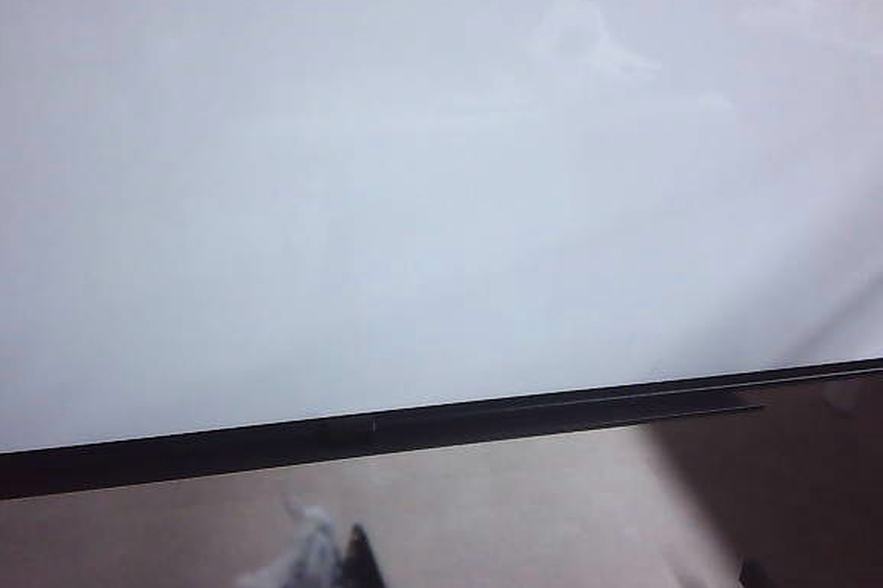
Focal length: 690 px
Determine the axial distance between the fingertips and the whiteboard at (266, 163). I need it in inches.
11.6 in
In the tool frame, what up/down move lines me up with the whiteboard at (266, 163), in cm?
down by 5.2 cm
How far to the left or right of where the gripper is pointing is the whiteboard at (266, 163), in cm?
left by 6.9 cm
